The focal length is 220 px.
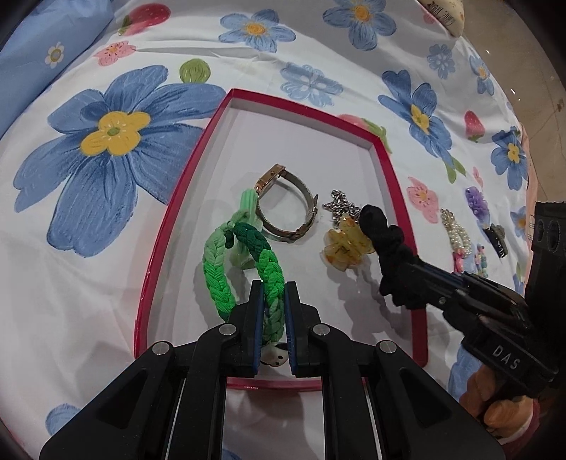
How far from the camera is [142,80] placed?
0.206 m

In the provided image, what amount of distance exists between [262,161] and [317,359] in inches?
7.29

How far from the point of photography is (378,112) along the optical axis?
329 mm

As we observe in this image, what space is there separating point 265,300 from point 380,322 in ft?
0.376

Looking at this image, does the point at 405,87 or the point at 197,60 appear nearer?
the point at 197,60

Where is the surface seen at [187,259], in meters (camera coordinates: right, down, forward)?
(-0.060, 0.019, 0.145)

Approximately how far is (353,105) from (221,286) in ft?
1.191

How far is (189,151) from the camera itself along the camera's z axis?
187mm

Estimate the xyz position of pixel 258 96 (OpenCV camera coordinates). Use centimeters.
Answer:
(-1.8, -16.9, 23.3)

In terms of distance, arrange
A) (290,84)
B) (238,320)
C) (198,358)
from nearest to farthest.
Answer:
(198,358) < (238,320) < (290,84)

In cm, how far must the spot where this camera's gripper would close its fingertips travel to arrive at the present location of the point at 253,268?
3.1

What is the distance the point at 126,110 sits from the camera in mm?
184

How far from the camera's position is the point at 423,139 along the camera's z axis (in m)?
0.363

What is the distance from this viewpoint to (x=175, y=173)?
172 mm

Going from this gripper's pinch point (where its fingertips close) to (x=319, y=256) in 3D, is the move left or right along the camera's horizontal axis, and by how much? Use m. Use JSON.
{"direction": "right", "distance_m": 0.039}

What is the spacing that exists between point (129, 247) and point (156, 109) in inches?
6.67

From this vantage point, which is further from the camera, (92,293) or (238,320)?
(92,293)

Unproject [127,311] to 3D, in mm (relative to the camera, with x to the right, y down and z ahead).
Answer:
(-96, 52, 114)

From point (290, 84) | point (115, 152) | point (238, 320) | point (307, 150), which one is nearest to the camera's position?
point (238, 320)

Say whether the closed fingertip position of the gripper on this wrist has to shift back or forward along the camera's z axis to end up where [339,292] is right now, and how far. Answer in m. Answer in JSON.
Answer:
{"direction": "forward", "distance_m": 0.036}

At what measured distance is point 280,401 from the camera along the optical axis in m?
0.110

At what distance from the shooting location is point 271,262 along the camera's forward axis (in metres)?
0.122

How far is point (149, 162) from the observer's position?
0.553 feet

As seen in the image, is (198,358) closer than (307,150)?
Yes

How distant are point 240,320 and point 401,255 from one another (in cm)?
11.0

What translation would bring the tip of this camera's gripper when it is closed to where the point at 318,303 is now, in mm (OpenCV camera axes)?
(35, 19, 27)

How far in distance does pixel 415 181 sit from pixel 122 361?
0.394m
